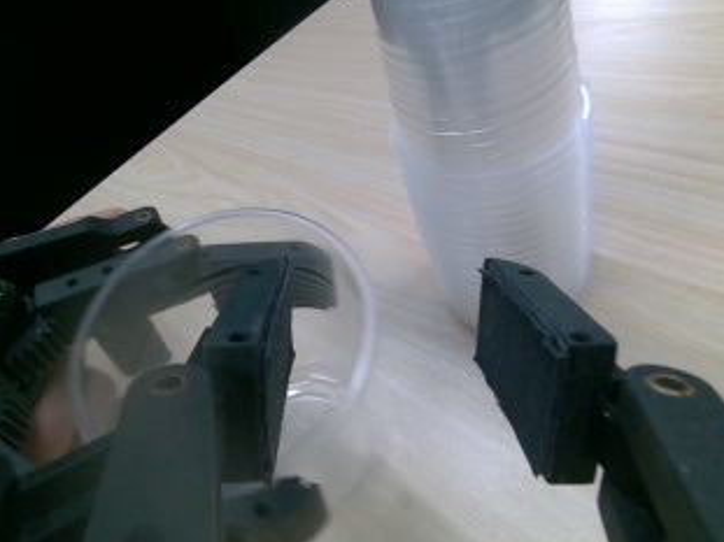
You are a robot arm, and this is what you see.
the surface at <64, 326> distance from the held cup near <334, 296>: 78 millimeters
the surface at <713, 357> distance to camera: 196 millimeters
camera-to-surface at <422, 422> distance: 215 millimeters
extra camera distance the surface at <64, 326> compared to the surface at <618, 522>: 72 millimeters
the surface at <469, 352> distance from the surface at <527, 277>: 139 millimeters
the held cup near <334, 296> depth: 154 millimeters
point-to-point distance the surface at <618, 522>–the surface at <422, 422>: 149 millimeters
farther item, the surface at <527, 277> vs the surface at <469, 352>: the surface at <469, 352>
